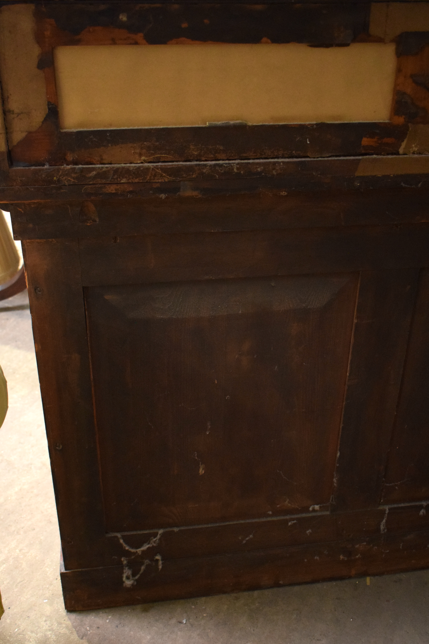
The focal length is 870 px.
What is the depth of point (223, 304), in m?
1.68
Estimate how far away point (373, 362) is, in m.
1.78
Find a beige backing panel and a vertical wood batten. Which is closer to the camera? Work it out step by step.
Beige backing panel: at (221, 84), depth: about 148.5 cm
Vertical wood batten: at (66, 394), depth: about 170.4 cm
Compare the depths: 148.5 < 170.4
Answer: beige backing panel
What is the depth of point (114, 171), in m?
1.51
